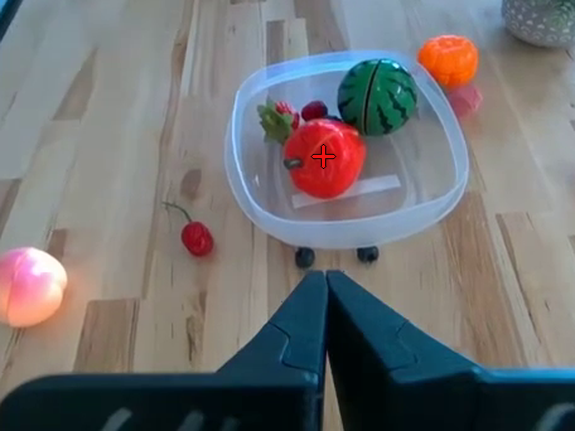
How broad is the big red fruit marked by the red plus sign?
roughly 60 millimeters
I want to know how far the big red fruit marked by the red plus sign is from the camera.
roughly 301 millimeters
